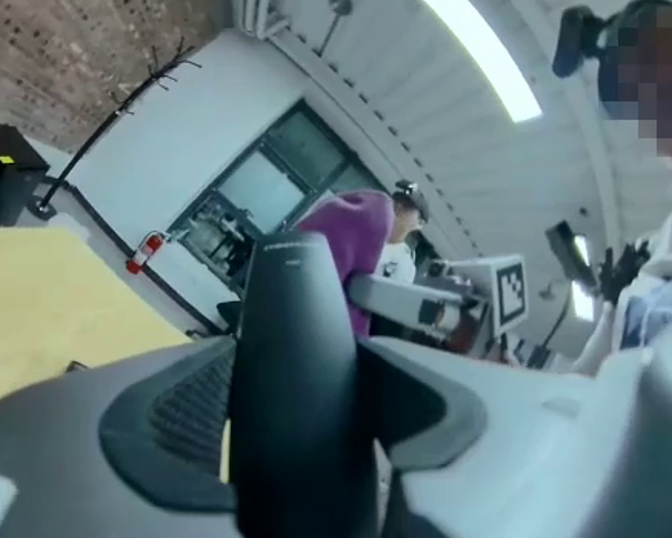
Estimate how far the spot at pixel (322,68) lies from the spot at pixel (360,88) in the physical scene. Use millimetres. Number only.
486
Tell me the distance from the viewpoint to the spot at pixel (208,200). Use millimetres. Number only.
2170
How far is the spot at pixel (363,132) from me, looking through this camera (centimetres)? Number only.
228.3
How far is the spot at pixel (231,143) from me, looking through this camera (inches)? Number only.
76.7
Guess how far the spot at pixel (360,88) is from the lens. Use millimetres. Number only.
2033
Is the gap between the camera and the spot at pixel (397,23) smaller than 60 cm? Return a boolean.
False
